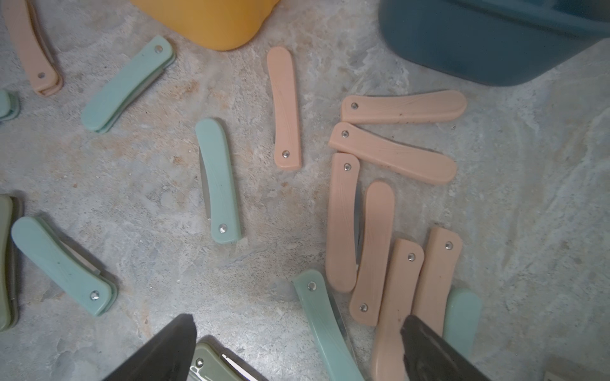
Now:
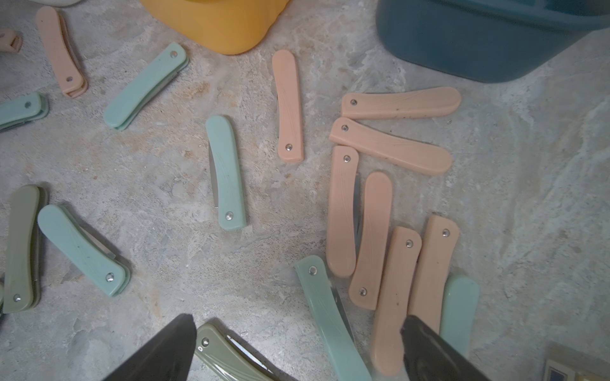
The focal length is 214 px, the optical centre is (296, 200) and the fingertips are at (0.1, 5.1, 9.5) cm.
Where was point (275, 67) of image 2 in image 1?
[270, 65]
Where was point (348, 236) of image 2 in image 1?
[348, 249]
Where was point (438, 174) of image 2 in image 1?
[441, 183]
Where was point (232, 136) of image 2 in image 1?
[225, 141]
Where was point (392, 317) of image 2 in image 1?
[393, 332]
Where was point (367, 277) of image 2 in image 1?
[368, 292]
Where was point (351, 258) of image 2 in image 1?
[351, 273]
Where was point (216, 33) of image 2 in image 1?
[205, 27]
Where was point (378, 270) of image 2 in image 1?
[380, 284]
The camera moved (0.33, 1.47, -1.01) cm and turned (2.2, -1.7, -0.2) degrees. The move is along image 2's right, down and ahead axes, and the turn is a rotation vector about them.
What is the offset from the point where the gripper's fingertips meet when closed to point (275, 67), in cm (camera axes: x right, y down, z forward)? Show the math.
In image 1: (270, 65)
Lens distortion: small
Without the rotation = (270, 65) rotated by (-2.2, 1.7, 0.2) degrees = (277, 77)
Disparity in y = 77 - 67 = 10 px
Pixels from centre = 77 - 200 = -123 px
Depth = (focal length * move down - pixels from centre * move ahead) / disparity = (214 * 1.47 - (-123) * (-1.01)) / 10 = (314.58 - 124.23) / 10 = 190.35 / 10 = 19.0 cm
Right of the camera ~ -1.9 cm
Down from the camera ~ -11.0 cm
Offset = (right, down, depth) - fingertips = (-1.9, -11.0, 19.0) - (0.1, 5.1, 9.5) = (-2.0, -16.1, 9.5) cm
Between the fingers? no
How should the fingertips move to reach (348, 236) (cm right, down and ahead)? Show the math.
In image 1: (348, 249)
Lens distortion: small
Without the rotation = (348, 249) rotated by (-2.2, 1.7, 0.2) degrees = (355, 258)
Disparity in y = 258 - 236 = 22 px
Pixels from centre = 258 - 200 = 58 px
Depth = (focal length * move down - pixels from centre * move ahead) / disparity = (214 * 1.47 - 58 * (-1.01)) / 22 = (314.58 - (-58.58)) / 22 = 373.16 / 22 = 17.0 cm
Right of the camera ~ 4.1 cm
Down from the camera ~ 2.7 cm
Offset = (right, down, depth) - fingertips = (4.1, 2.7, 17.0) - (0.1, 5.1, 9.5) = (4.0, -2.4, 7.5) cm
Between the fingers? no
